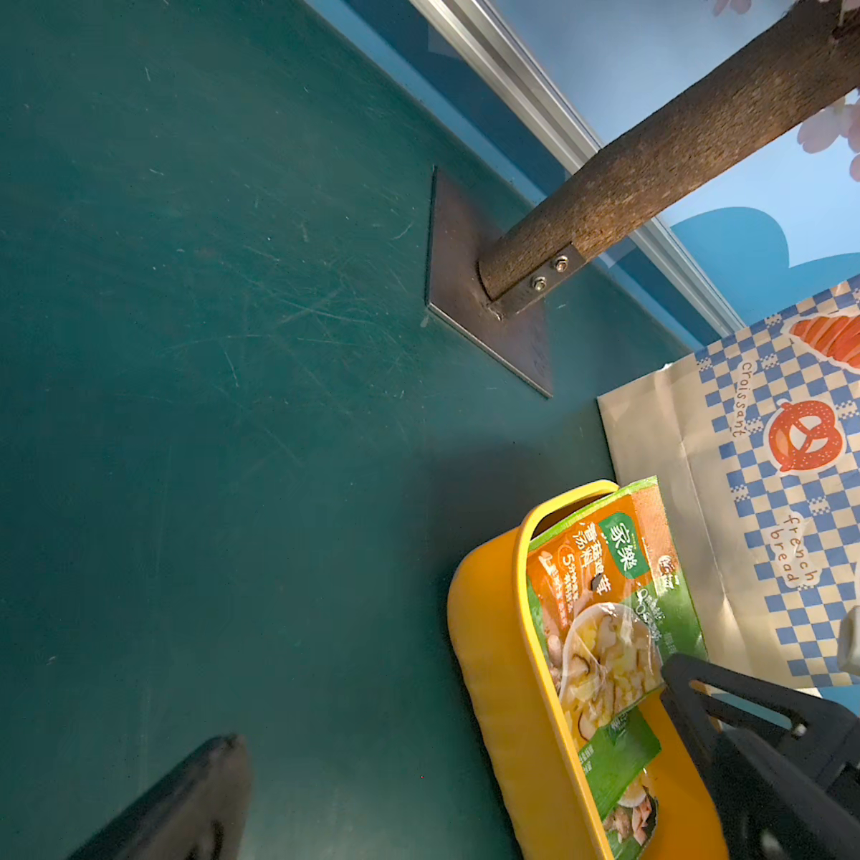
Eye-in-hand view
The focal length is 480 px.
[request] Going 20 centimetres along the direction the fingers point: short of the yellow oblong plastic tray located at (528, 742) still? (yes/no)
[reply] No
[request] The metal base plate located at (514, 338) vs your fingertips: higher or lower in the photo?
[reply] Higher
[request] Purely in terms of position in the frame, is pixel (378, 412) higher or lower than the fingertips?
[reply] Higher
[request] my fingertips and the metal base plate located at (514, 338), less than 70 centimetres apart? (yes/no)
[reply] Yes
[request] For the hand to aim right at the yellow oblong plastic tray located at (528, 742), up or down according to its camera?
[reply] Down
